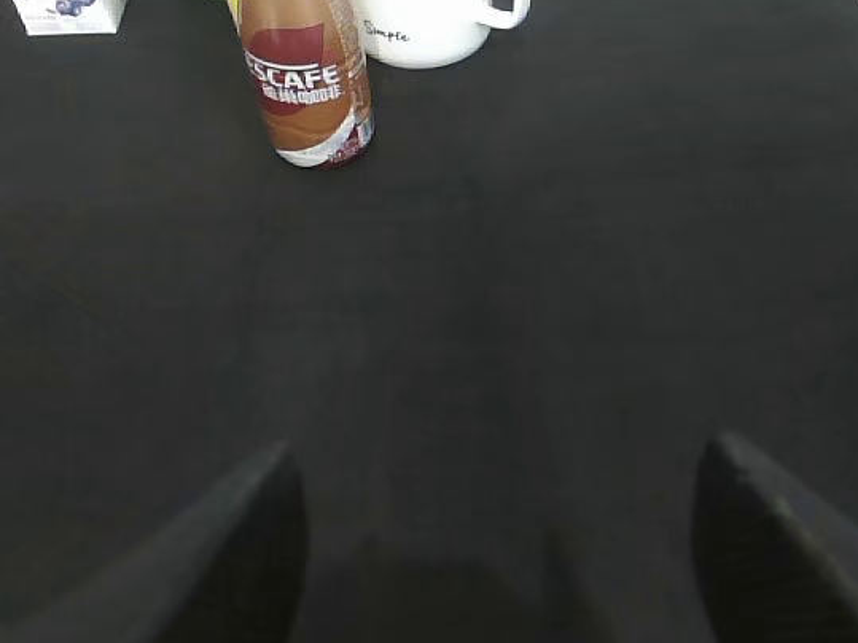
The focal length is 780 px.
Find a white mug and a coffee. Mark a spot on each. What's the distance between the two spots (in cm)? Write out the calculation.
White mug: pixel (425, 19), depth ~ 42.8 cm
Coffee: pixel (308, 80), depth ~ 34.7 cm
Offset in the image plane ~ 7.3 cm
Depth offset = 42.8 - 34.7 = 8.1 cm
Straight-line distance = sqrt(offset in the image plane**2 + depth offset**2) = sqrt(7.3**2 + 8.1**2) = 10.9 cm
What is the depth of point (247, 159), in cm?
39.6
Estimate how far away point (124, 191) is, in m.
0.383
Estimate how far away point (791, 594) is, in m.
0.082
